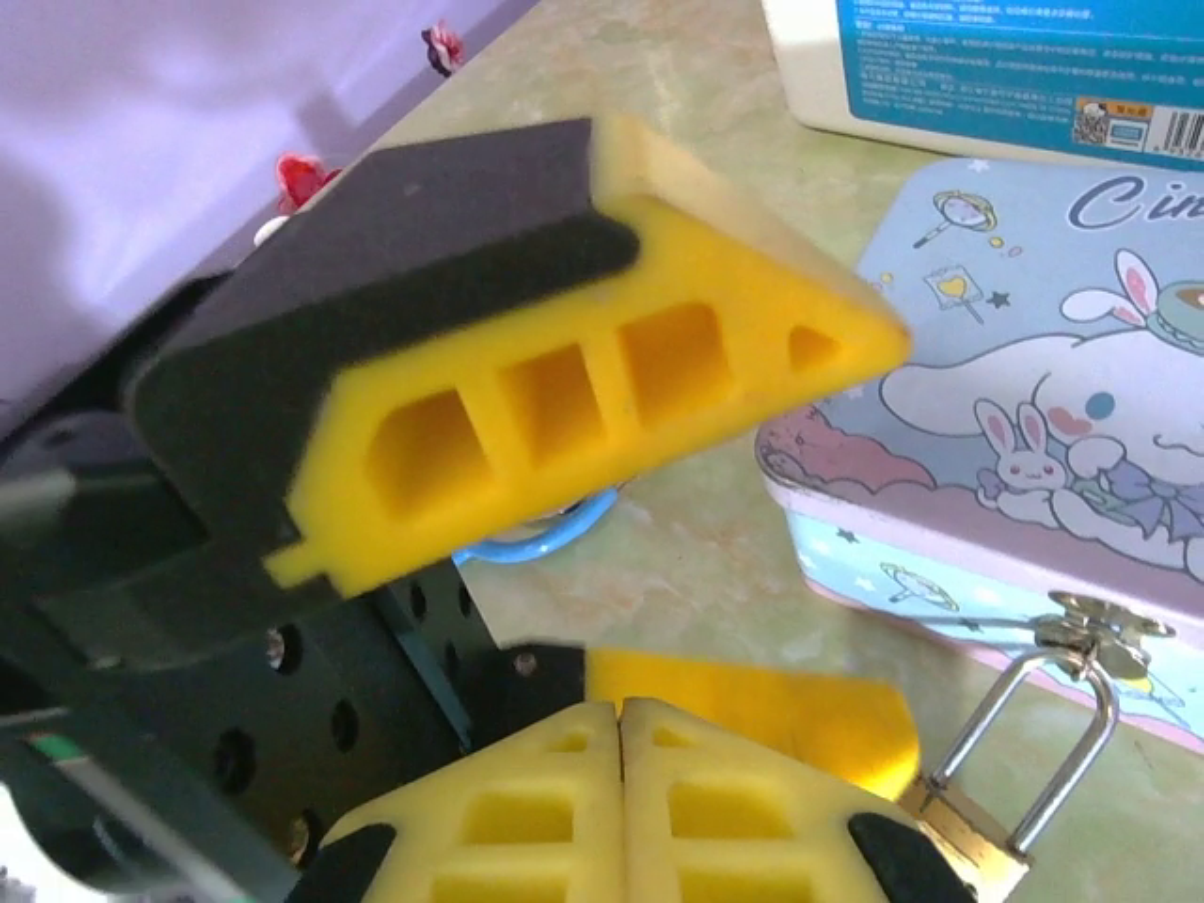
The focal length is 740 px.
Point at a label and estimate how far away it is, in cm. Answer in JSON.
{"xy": [1088, 76], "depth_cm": 26.5}
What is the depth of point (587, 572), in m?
0.277
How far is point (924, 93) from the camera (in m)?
0.315
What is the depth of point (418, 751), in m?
0.115
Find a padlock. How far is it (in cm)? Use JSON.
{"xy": [988, 856], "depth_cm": 17.2}
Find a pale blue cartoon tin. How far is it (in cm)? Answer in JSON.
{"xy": [1022, 465], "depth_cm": 16.8}
